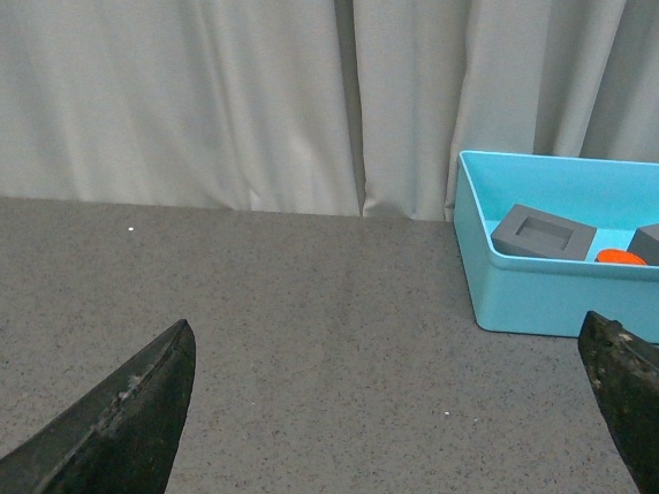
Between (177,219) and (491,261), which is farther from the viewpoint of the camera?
(177,219)

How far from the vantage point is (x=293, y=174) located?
64.6cm

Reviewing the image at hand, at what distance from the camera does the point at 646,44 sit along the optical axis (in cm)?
53.9

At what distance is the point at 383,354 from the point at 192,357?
0.368 meters

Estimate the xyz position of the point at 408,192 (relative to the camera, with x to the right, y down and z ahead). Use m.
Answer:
(0.110, -0.075, 0.638)

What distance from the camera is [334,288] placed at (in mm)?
531

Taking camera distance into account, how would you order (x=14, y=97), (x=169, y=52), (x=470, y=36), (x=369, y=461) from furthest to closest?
(x=14, y=97) > (x=169, y=52) > (x=470, y=36) > (x=369, y=461)

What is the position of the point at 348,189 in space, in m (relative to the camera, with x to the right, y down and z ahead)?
(0.027, -0.080, 0.638)

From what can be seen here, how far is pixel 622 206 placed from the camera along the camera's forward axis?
2.060 ft

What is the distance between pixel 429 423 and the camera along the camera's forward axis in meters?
0.384

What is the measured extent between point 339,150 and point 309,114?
0.060 m

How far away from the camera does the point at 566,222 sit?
0.501m

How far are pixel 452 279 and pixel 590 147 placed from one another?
0.921ft

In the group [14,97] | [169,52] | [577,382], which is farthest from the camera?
[14,97]

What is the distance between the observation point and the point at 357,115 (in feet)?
1.942

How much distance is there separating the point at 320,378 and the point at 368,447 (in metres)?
0.080

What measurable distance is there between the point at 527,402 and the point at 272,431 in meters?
0.224

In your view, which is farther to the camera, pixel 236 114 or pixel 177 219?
pixel 177 219

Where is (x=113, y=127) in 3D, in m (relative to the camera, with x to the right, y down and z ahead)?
(-0.292, -0.162, 0.624)

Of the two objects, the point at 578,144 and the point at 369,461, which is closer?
the point at 369,461

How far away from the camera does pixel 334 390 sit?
0.411 metres

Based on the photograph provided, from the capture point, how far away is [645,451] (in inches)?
3.15

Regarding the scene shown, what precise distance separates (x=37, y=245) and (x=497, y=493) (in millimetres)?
590
